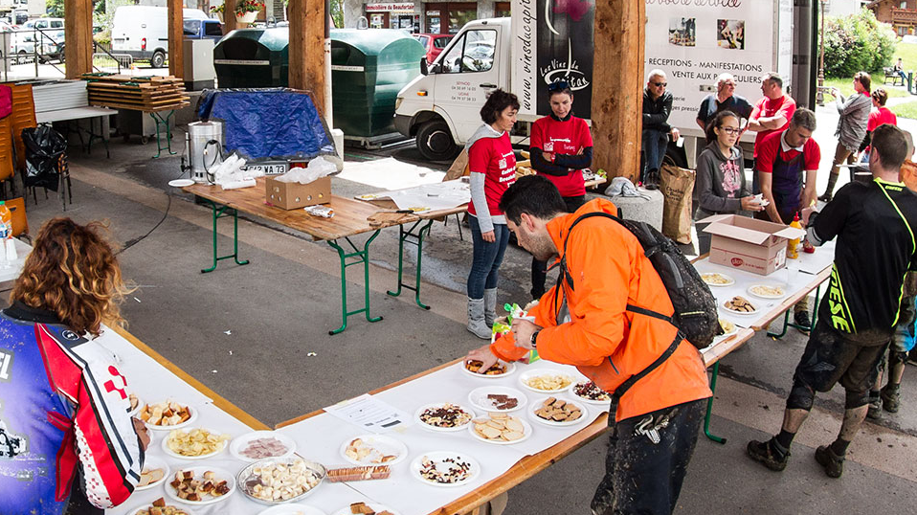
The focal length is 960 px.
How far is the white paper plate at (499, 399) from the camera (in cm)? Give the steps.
Edge pixels: (469, 402), (528, 397)
Physical span ≈ 25.2 cm
Span in the image = √((528 - 469)² + (402 - 397)²) = 59 px
Depth = focal length · physical span / span in the image = 960 · 25.2 / 59 = 410.0 cm
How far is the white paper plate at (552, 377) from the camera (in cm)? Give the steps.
Edge pixels: (523, 369), (587, 379)
Physical span ≈ 29.0 cm
Span in the image = √((587 - 523)² + (379 - 369)²) = 65 px
Depth = focal length · physical span / span in the image = 960 · 29.0 / 65 = 428.3 cm
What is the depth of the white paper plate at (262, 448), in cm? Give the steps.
Edge pixels: (228, 451), (292, 440)
Physical span ≈ 25.0 cm
Span in the image = √((292 - 228)² + (451 - 440)²) = 65 px
Depth = focal length · physical span / span in the image = 960 · 25.0 / 65 = 369.2 cm
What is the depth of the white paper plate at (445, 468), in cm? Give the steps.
Edge pixels: (410, 468), (480, 468)
Physical span ≈ 25.8 cm
Span in the image = 480 - 410 = 70 px
Depth = focal length · physical span / span in the image = 960 · 25.8 / 70 = 353.8 cm
